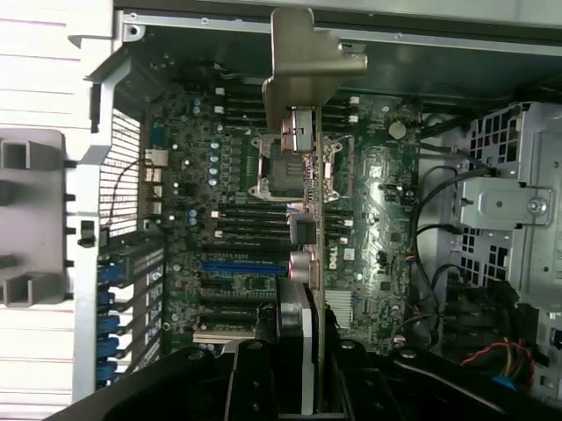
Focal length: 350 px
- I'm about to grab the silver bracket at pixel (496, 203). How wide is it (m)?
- about 0.048m
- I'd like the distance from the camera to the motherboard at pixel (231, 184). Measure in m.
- about 0.389m
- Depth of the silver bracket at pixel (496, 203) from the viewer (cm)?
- about 32.0cm
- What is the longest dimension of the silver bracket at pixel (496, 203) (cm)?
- about 8.5cm
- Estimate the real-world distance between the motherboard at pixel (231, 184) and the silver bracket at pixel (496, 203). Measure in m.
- about 0.267m
